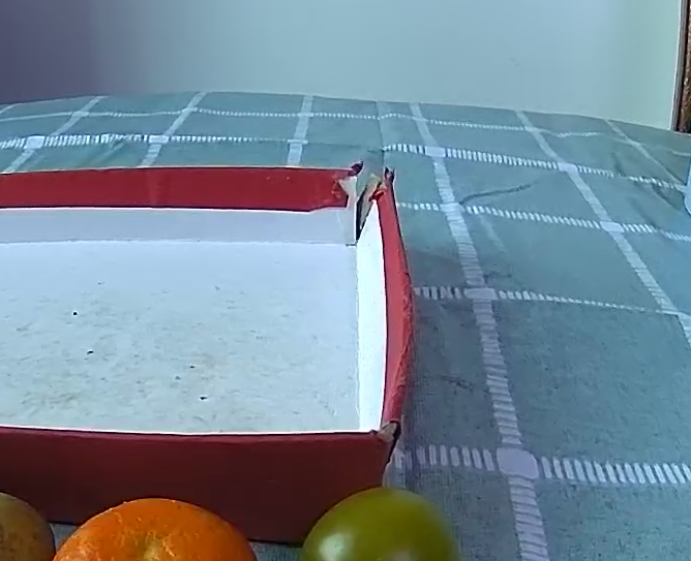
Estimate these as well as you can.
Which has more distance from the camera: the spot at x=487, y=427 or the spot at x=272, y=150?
spot at x=272, y=150

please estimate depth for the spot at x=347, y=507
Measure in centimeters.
15.9

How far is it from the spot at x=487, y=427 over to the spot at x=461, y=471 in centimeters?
2.5

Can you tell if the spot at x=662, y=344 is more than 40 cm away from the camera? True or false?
False.

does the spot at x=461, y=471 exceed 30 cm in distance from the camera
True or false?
False.

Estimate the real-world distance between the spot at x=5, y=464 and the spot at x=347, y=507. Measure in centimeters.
8.2

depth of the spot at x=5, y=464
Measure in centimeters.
16.8

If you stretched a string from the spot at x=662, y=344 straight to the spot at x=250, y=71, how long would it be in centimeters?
100.2

